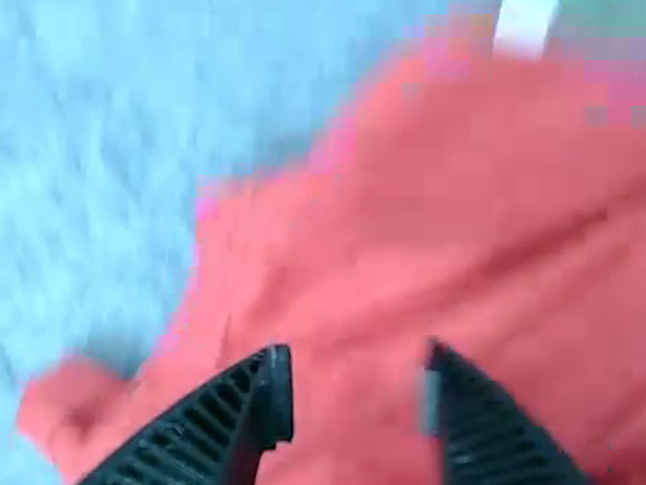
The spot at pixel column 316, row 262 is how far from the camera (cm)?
17.6
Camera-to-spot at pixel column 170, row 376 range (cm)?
19.0
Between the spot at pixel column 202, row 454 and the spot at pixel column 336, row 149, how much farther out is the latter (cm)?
8.3
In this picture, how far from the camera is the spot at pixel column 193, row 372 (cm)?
18.7
